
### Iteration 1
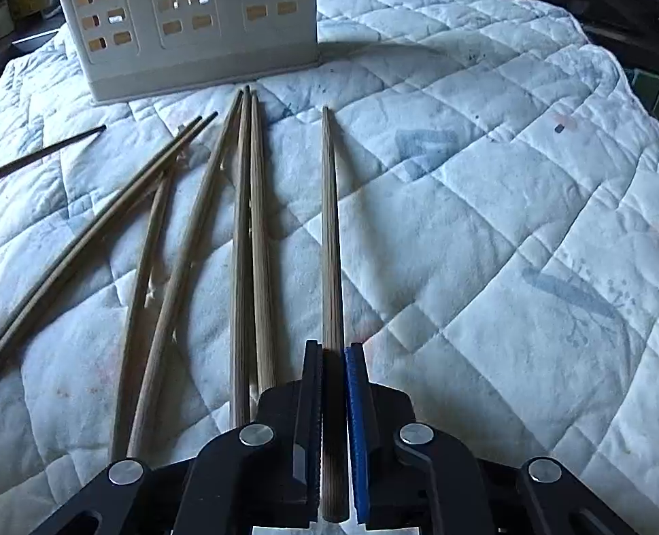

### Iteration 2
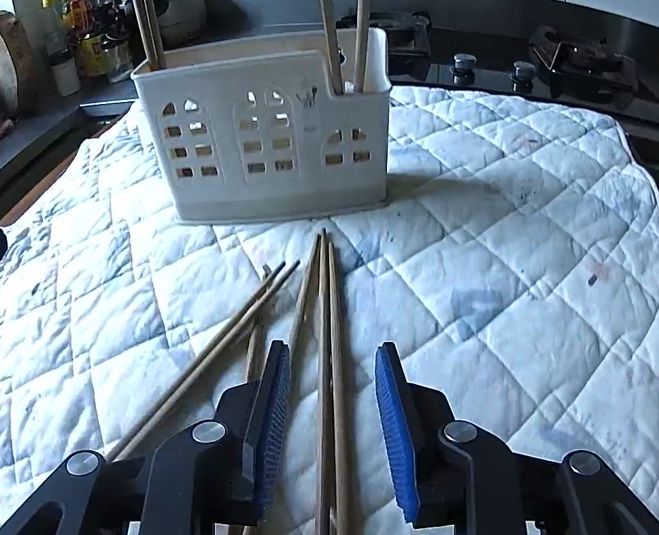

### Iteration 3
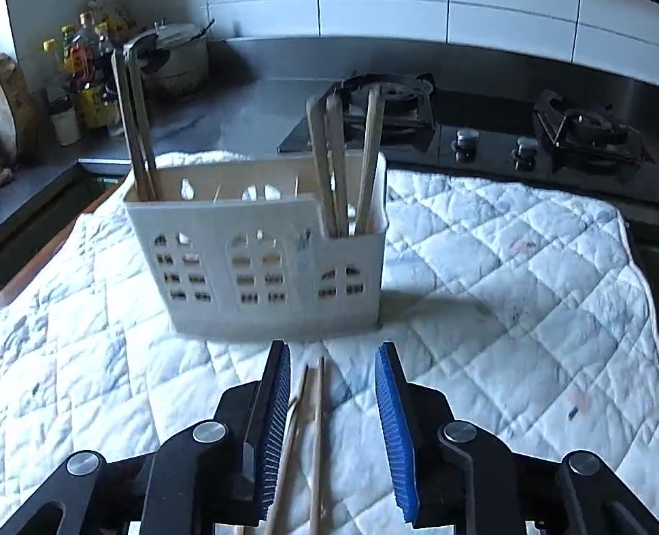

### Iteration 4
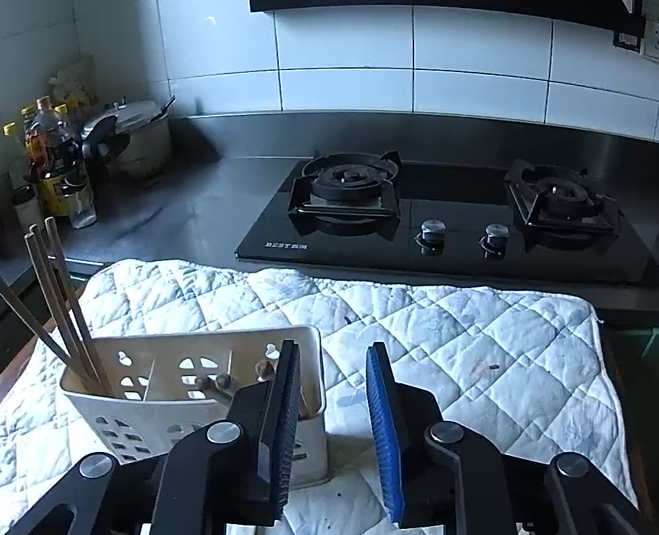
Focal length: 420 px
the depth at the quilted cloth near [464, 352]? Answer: 45.9 cm
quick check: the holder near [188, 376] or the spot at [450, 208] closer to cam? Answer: the holder near [188, 376]
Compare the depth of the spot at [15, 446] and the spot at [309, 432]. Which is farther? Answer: the spot at [15, 446]
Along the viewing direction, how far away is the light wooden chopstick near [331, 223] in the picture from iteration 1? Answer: 18.4 cm
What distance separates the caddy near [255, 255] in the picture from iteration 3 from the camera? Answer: 30.4 cm
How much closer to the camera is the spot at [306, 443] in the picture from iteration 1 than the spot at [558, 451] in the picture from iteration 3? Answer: 18.4 cm
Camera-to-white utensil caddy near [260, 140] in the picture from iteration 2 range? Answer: 30.8 cm
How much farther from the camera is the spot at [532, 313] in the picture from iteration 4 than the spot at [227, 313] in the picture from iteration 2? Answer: 20.6 cm
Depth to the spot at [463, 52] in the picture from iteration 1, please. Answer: 32.3 cm
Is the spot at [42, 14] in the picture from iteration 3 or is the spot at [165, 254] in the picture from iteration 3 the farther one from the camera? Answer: the spot at [42, 14] in the picture from iteration 3
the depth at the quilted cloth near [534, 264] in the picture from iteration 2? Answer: 30.4 cm
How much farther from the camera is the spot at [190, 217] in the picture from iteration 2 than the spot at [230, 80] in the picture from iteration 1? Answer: 7.2 cm
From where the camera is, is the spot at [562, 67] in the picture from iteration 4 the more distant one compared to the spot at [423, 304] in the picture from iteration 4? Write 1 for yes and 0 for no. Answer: 1
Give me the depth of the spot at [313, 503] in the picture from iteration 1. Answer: 7.0 cm
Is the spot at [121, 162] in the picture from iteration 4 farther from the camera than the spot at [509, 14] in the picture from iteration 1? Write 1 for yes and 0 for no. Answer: 1
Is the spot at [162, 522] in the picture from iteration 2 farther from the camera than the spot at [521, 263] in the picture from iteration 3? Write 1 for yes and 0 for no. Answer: 0
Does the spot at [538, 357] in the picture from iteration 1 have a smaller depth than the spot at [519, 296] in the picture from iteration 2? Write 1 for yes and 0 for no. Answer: 1
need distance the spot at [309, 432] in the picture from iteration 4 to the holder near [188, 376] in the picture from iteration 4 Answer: 11.0 cm
